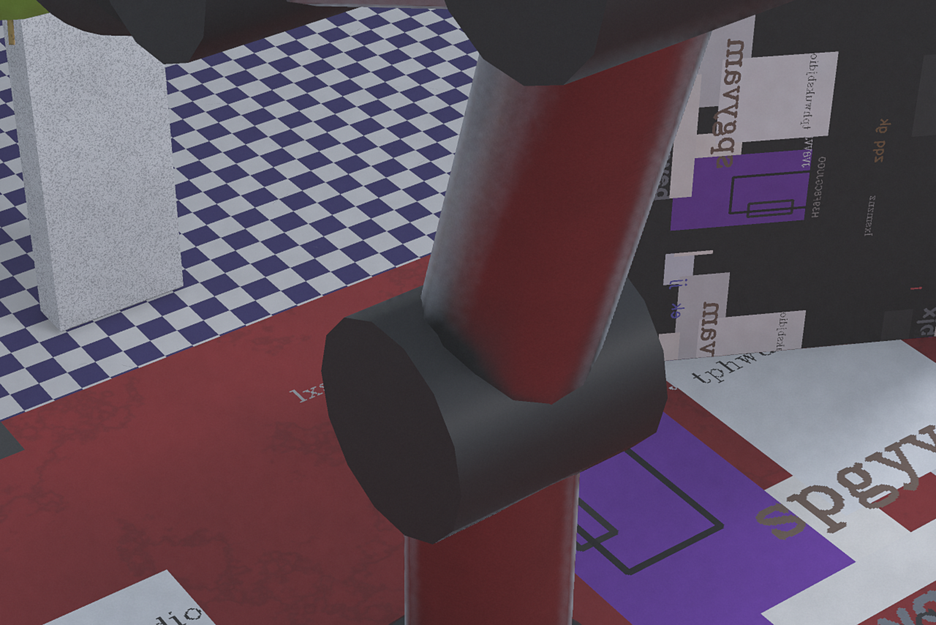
Prompt: How far off is point (673,448) from whoever took this picture?
Response: 883 millimeters

Prompt: Which sits in front relative to the camera, point (406,361) or point (835,295)?
Response: point (406,361)

Prompt: Can you tell how far point (462,244) is from the camera?
Response: 577 millimeters

